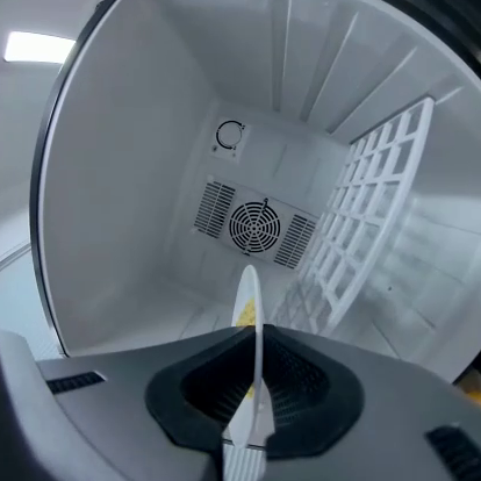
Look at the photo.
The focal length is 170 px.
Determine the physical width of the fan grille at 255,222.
7.9 centimeters
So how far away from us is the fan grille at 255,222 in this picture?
27.3 centimeters
